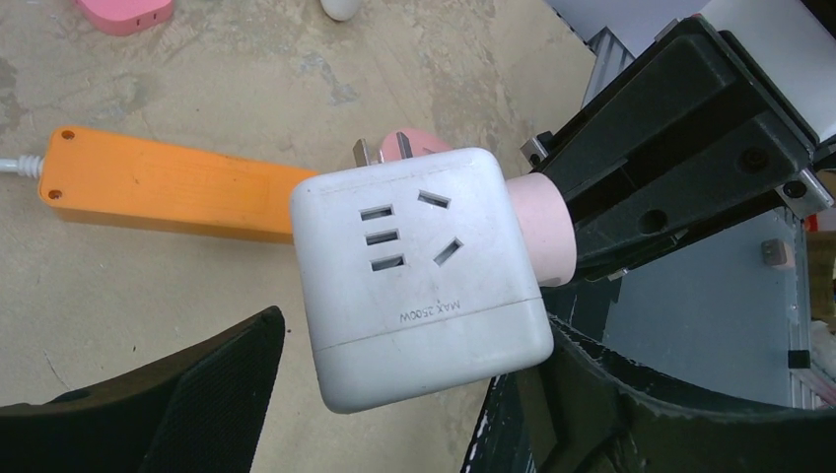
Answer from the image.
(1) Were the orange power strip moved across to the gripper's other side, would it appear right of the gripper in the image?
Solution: Yes.
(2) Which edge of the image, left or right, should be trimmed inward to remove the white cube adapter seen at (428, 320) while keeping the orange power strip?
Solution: Right.
